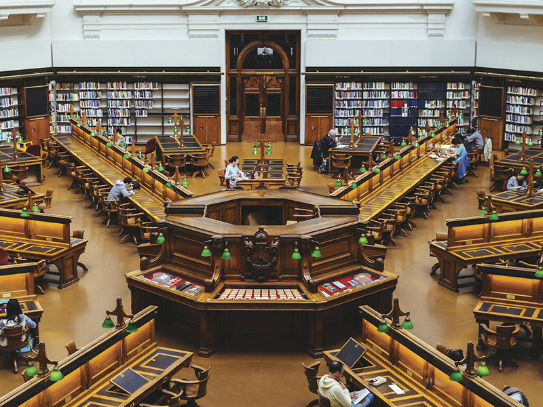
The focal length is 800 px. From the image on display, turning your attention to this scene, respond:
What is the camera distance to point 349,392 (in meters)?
8.61

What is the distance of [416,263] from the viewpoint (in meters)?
13.5

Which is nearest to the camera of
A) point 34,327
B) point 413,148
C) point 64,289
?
point 34,327

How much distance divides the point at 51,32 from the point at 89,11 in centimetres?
125

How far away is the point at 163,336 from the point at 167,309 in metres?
0.48

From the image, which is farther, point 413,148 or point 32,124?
point 32,124

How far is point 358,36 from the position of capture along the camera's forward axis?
22.1 meters

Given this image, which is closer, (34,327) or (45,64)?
(34,327)

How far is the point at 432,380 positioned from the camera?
8.44m

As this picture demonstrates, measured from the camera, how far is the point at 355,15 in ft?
72.0

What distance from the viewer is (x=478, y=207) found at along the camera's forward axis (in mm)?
16544

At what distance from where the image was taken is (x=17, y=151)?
1820cm

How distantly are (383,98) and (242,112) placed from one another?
4008mm

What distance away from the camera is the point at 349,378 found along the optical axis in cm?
893

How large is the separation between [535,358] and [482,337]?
75 centimetres

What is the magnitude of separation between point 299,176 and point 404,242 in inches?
127

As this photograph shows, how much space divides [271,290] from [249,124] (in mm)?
12856

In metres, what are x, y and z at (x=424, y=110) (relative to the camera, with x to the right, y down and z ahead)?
(4.31, -2.61, 22.47)

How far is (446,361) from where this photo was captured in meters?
8.21

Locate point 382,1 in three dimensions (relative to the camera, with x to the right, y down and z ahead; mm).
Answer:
(3048, -5546, 21903)

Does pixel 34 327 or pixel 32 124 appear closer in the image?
pixel 34 327

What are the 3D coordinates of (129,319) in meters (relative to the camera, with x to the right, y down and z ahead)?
(-1.62, 1.33, 9.10)

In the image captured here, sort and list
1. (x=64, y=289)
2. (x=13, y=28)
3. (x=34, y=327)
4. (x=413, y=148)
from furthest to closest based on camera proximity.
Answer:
(x=13, y=28) → (x=413, y=148) → (x=64, y=289) → (x=34, y=327)
